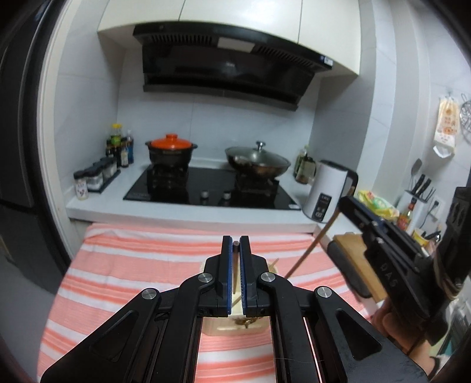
Give the 3D coordinates of the white kettle relative to the camera origin, in cm, with the axis convention x forward, y left, z up.
=> (65.3, -36.8, 0.6)
Estimate where the wok is relative to the camera in 3D, returning x, y, z in cm with axes x forward, y left, z up.
=> (73.6, -9.8, 12.7)
